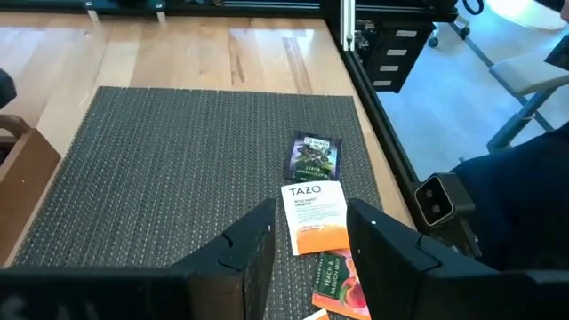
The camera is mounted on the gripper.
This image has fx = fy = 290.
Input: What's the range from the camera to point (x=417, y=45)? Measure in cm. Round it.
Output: 64 centimetres
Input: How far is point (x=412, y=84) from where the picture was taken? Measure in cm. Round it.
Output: 182 centimetres
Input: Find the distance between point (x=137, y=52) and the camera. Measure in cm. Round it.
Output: 45 centimetres
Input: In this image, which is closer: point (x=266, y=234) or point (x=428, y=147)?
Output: point (x=266, y=234)
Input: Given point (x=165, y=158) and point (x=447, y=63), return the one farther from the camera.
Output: point (x=447, y=63)
